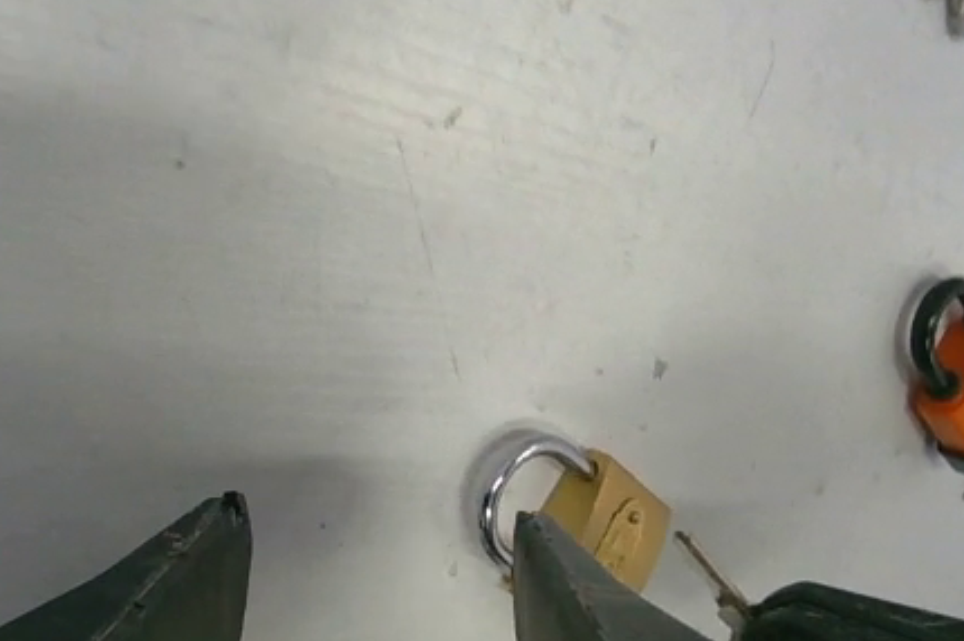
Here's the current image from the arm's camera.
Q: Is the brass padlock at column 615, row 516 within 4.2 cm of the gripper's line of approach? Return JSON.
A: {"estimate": false}
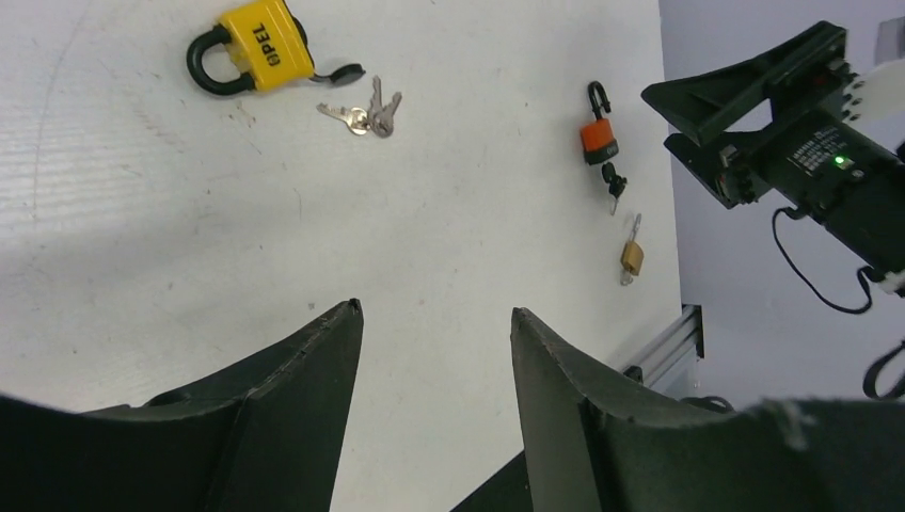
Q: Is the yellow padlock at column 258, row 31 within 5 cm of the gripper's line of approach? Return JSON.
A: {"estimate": false}
